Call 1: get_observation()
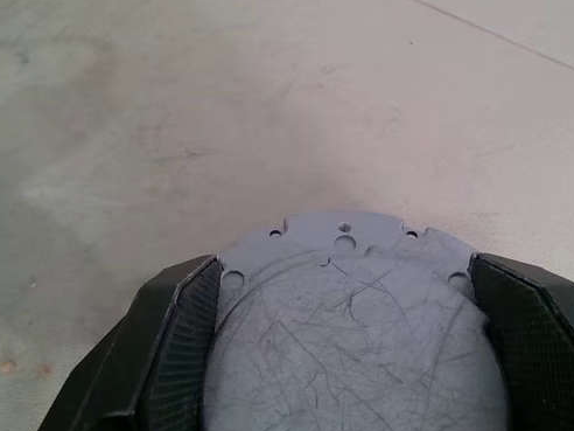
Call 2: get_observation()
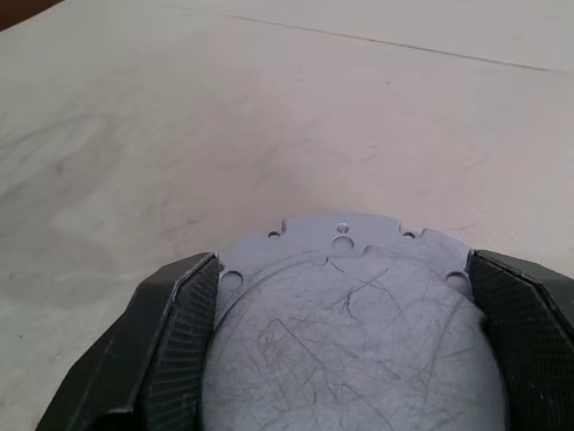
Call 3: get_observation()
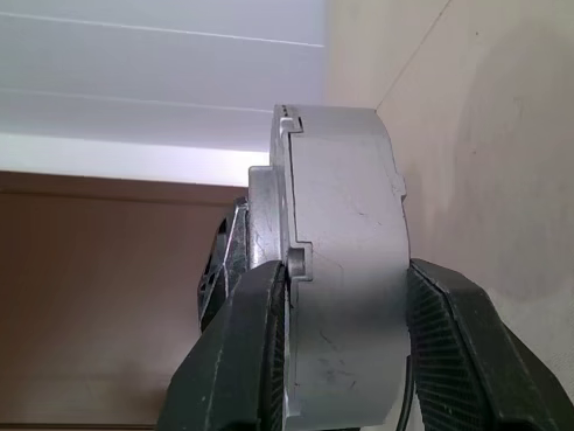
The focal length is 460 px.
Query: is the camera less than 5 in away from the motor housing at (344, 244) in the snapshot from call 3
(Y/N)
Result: Y
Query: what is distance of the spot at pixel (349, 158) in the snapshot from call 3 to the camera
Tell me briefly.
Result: 4.1 in from the camera.
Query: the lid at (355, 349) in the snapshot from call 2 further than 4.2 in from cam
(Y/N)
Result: N
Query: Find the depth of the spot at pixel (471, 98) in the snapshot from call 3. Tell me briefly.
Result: 8.5 in.
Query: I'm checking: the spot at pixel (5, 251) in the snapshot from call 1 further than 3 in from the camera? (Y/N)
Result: Y
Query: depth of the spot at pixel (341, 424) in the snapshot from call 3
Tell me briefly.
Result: Approximately 4.1 in.
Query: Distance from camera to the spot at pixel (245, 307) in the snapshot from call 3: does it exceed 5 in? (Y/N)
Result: N
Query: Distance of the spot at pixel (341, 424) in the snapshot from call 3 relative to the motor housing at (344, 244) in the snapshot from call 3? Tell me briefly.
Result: Just about 1.7 in.
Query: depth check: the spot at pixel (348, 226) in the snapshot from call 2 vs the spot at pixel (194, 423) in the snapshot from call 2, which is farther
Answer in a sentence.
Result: The spot at pixel (348, 226) in the snapshot from call 2 is the farther one.
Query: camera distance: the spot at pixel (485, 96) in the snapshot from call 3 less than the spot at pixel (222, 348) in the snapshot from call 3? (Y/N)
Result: N
